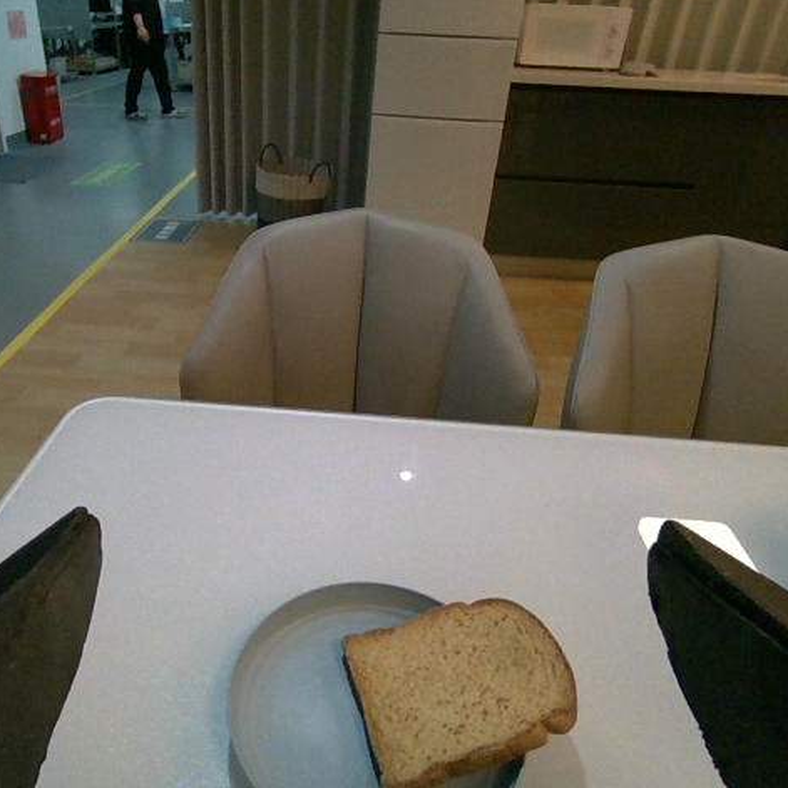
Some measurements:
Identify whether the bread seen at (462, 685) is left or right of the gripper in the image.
right
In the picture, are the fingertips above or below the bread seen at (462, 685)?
above
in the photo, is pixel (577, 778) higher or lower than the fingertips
lower
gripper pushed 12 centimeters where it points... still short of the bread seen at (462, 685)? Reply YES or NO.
YES
